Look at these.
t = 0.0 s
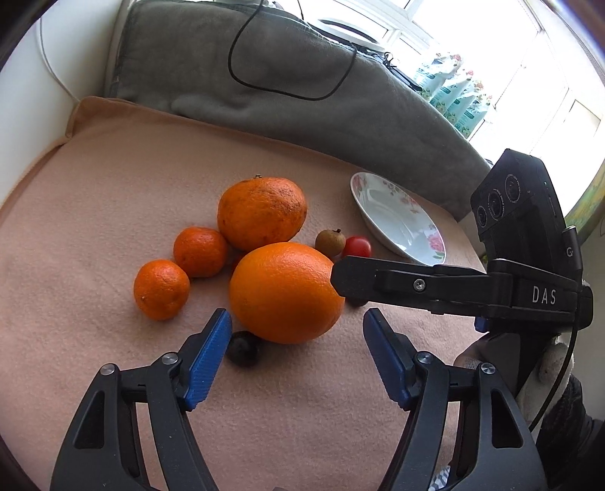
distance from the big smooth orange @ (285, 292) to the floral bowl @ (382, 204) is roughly 0.284 metres
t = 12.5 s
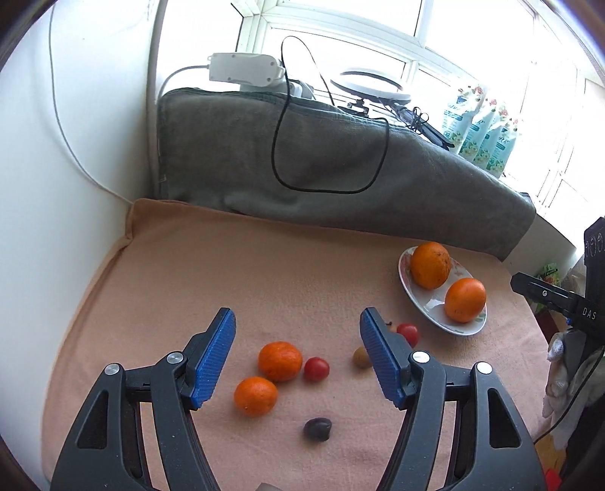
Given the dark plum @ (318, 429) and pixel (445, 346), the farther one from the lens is pixel (445, 346).
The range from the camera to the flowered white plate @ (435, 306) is 0.301 metres.
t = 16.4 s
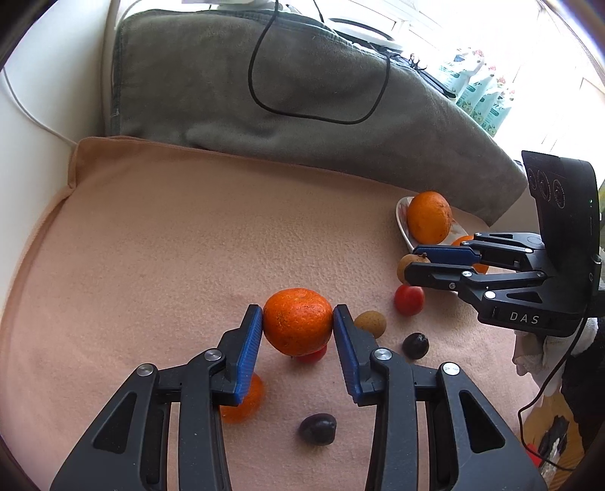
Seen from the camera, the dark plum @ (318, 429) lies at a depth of 0.113 metres.
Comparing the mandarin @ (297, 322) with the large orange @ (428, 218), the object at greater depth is the large orange.
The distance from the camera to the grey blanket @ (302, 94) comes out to 0.220 metres.
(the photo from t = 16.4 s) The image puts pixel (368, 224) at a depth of 0.281 metres.
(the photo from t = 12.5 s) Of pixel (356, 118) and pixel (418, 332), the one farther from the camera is pixel (356, 118).
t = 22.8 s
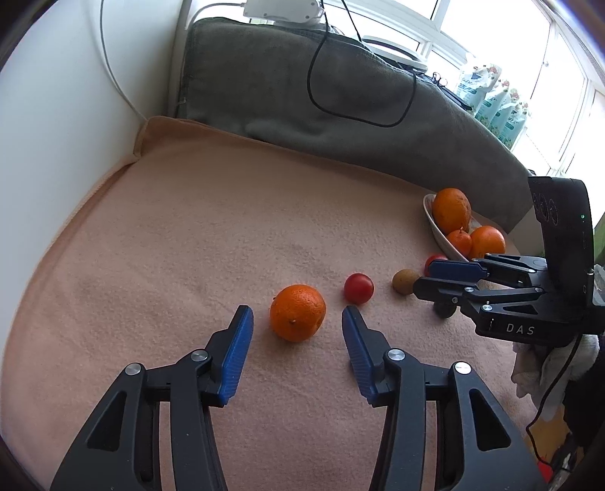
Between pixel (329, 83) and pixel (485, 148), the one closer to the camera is pixel (329, 83).
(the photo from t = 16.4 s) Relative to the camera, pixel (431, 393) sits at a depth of 0.061 metres.
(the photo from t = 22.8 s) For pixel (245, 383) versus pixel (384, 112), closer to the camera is pixel (245, 383).
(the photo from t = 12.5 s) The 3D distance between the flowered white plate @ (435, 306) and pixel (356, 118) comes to 0.300 metres.
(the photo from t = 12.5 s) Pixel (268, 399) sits 0.158 metres from the camera.
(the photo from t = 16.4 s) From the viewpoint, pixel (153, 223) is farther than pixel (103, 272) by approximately 0.046 metres.
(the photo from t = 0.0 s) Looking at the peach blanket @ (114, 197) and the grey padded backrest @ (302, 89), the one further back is the grey padded backrest.
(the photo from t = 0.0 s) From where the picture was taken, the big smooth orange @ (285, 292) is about 0.120 metres away.
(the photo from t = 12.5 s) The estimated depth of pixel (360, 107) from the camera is 0.583 metres.
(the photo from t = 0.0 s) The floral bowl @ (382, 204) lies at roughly 0.347 metres from the camera.
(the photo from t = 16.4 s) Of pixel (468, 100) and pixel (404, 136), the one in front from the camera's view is pixel (404, 136).
